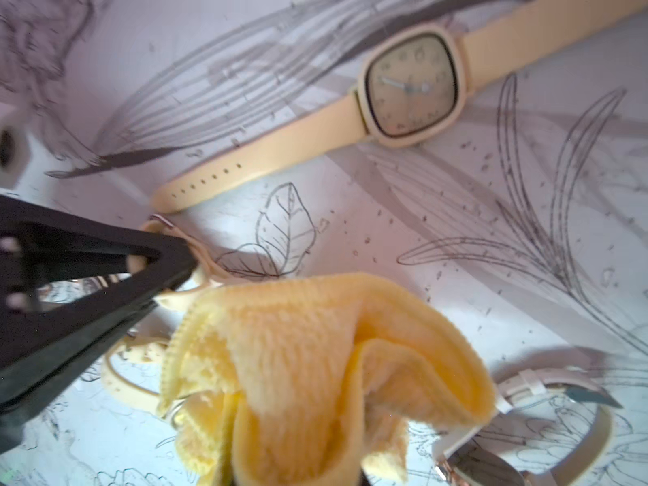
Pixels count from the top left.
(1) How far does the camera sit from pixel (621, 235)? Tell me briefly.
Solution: Approximately 105 millimeters.
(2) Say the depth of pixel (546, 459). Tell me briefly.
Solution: 132 millimeters, roughly.
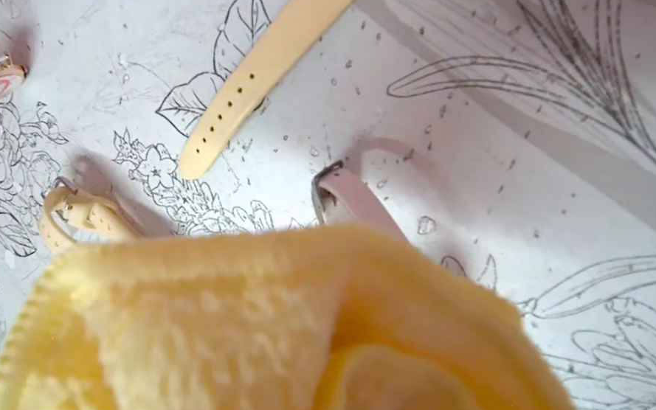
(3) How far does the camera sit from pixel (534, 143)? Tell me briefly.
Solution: Approximately 154 millimeters.
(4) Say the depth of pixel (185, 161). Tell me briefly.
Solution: 198 millimeters, roughly.
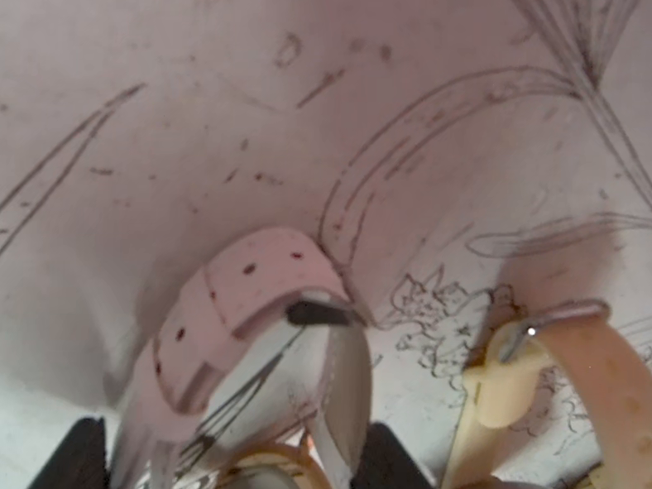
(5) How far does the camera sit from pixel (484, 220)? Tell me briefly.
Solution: Approximately 108 millimeters.
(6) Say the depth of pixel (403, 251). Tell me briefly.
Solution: 106 millimeters, roughly.
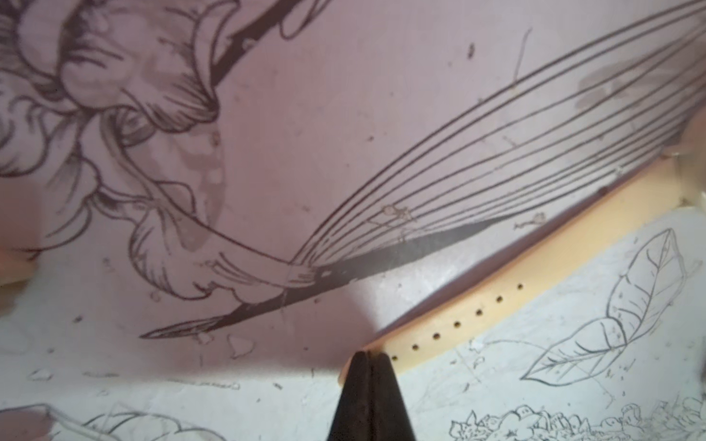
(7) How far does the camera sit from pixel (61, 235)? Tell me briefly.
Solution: Approximately 76 millimeters.
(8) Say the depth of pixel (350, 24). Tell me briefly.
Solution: 64 millimeters, roughly.
